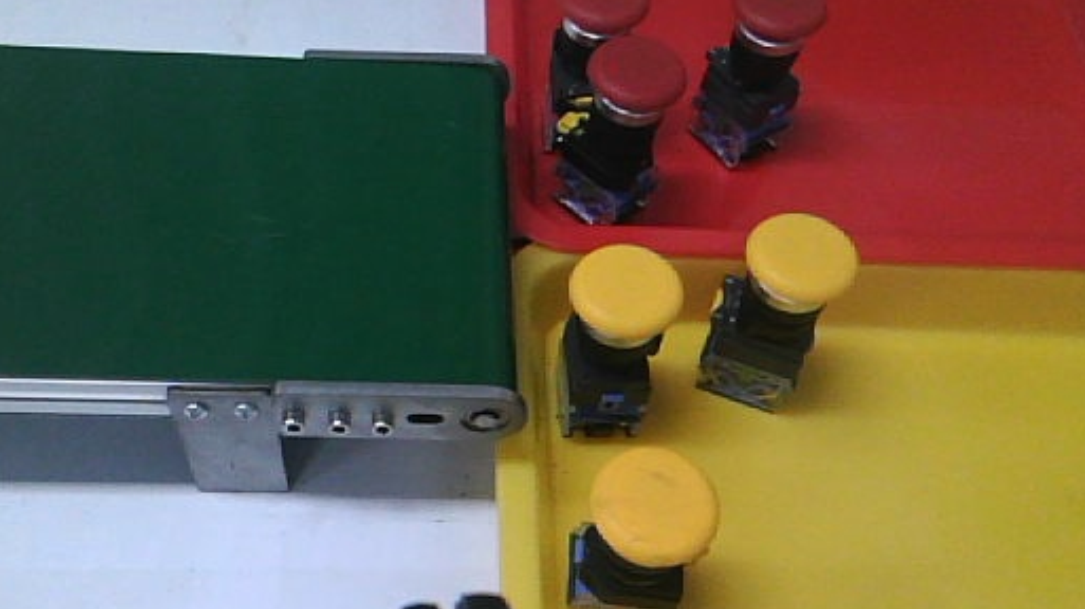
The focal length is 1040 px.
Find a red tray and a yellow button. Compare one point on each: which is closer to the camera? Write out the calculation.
Red tray: pixel (959, 136), depth ≈ 49.3 cm
Yellow button: pixel (654, 506), depth ≈ 30.3 cm
Compare the depths: 30.3 < 49.3
Closer to the camera: yellow button
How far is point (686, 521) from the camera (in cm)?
30.1
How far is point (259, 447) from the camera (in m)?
0.354
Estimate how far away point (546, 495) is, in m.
0.375
